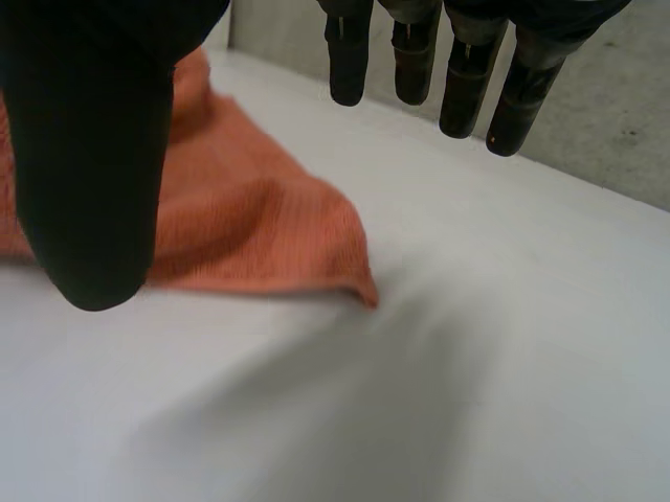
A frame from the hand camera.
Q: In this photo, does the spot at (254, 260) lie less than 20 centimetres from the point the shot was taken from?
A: no
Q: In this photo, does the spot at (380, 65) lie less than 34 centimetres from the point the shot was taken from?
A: no
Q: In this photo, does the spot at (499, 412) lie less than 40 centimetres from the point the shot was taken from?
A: yes
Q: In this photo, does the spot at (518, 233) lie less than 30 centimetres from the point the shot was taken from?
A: no
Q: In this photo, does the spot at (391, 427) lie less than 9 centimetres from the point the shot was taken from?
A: no
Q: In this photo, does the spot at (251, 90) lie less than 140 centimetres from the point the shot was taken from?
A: yes
